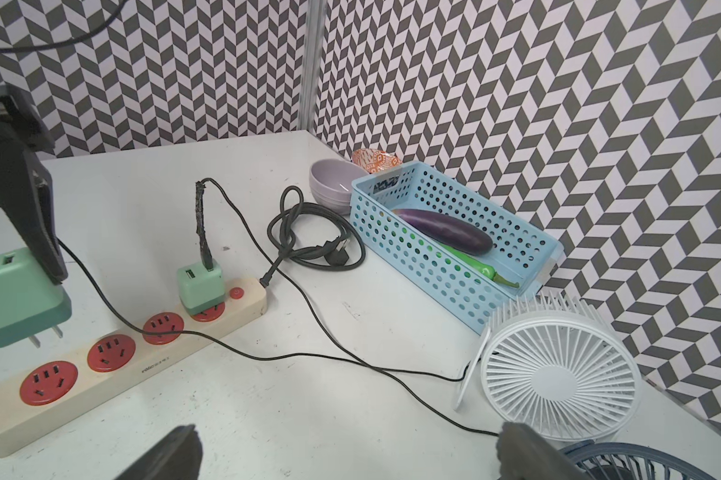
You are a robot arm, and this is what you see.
fingertip approach distance the small adapter at <200, 287> ... 21.2 cm
closer_to_gripper the basket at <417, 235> or the white fan ... the white fan
TCP lateral offset to the small adapter at <200, 287> ... left by 13.9 cm
viewer distance to the orange button ... 36.9 cm
L/R of the green adapter at <4, 298> w.r.t. gripper ... left
the strip L-R distance from jaws ... left by 19.9 cm
